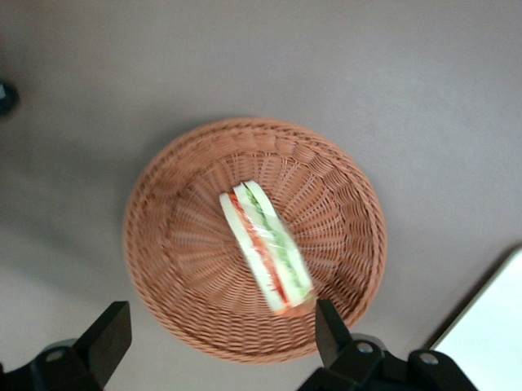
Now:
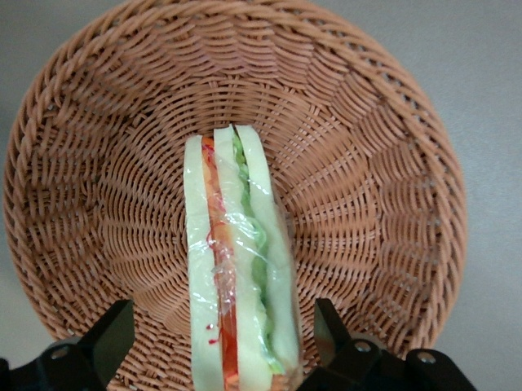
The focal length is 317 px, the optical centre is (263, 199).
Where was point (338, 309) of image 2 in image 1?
[332, 268]
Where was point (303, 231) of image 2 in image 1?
[298, 229]
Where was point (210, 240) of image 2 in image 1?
[254, 247]
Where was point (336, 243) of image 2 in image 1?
[319, 229]
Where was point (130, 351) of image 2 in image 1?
[217, 331]
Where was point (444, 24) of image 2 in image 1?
[339, 97]
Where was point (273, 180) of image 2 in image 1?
[274, 206]
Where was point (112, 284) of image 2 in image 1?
[193, 295]
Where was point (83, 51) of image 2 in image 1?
[157, 171]
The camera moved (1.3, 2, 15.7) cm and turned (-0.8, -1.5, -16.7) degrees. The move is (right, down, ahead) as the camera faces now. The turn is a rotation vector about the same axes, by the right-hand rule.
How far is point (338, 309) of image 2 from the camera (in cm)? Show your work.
Match in image 1: (332, 268)
Lens distortion: small
Without the rotation = (332, 268) rotated by (0.8, 1.5, 16.7) degrees = (318, 282)
Disparity in y = 282 − 309 = -27 px
Pixels from centre = 282 − 199 = 83 px
Depth = (focal length × move down − pixels from centre × move ahead) / disparity = (317 × 2 − 83 × 15.7) / (-27) = (634 − 1303.1) / (-27) = -669.1 / (-27) = 24.8 cm
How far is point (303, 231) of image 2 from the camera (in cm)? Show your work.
Match in image 1: (298, 229)
Lens distortion: small
Without the rotation = (298, 229) rotated by (0.8, 1.5, 16.7) degrees = (297, 235)
Disparity in x = 297 − 303 = -6 px, too small to triangulate
Estimated depth ≈ 22.8 cm
